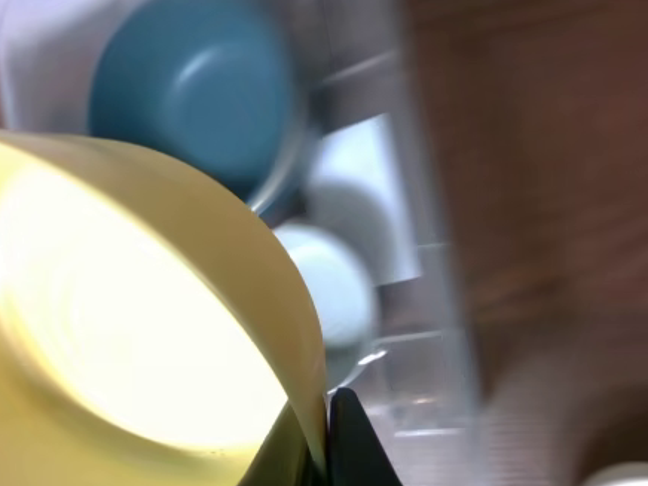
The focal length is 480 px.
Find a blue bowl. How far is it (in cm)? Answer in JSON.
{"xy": [192, 91], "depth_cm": 37.7}
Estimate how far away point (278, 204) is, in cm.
40.1
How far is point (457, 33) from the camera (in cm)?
33.7
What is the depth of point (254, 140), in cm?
37.6
